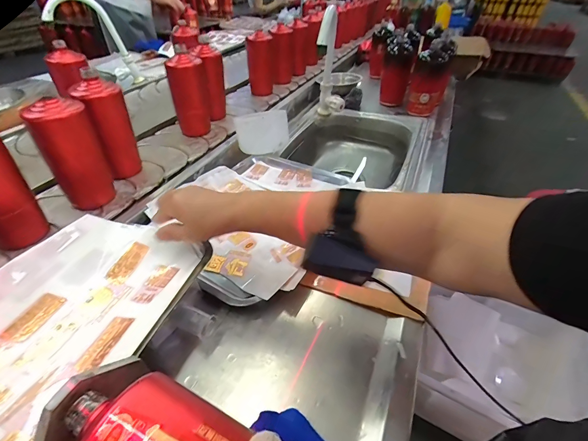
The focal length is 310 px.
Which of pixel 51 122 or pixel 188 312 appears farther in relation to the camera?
pixel 51 122

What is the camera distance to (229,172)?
637 mm

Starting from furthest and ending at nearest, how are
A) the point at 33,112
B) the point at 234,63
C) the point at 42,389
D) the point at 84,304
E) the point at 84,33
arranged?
the point at 84,33
the point at 234,63
the point at 33,112
the point at 84,304
the point at 42,389

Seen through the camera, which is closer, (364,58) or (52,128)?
(52,128)

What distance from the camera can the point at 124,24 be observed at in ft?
4.70

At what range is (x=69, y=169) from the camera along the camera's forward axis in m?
0.49

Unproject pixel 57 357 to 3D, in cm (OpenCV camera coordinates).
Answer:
(-23.4, 13.6, 30.3)

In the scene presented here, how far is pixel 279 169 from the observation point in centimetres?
66.7

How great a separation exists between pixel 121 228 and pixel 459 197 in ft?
1.43

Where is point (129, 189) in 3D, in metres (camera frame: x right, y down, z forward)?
(-0.316, -0.059, 0.587)

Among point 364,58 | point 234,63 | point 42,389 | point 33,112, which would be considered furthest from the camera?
point 364,58

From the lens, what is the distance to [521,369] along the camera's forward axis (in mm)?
847

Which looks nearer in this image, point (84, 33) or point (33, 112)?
point (33, 112)

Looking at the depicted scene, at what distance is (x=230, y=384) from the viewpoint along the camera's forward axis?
13.15 inches

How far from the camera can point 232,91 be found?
41.12 inches

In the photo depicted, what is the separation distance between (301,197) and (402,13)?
2.30m

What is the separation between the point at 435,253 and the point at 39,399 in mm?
376

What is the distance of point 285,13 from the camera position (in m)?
2.08

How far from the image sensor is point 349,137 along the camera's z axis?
1019 millimetres

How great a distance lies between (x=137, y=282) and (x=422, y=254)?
329 mm

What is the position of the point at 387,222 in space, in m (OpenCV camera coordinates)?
(0.090, 0.002, 0.295)

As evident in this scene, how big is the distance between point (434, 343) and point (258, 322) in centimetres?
74.5

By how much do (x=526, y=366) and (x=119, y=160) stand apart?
1.13m
